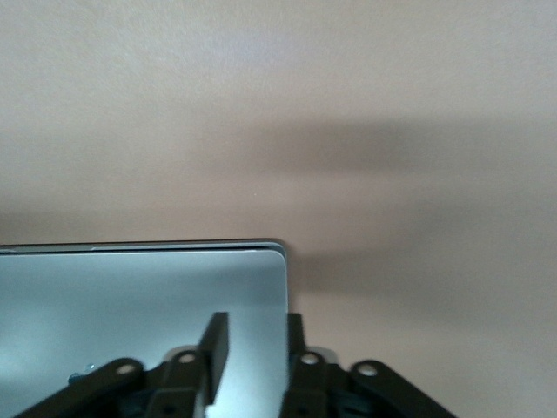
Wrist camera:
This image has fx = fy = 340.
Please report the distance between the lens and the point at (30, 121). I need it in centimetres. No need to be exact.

The depth is 20 cm.

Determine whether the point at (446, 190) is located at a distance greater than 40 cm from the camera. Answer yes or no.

No

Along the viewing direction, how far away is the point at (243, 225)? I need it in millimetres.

About 221 mm from the camera.

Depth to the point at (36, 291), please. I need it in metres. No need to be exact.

I'd estimate 0.23 m.

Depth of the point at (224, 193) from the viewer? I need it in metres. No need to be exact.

About 0.21 m from the camera.

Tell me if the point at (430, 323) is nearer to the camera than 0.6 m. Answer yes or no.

Yes

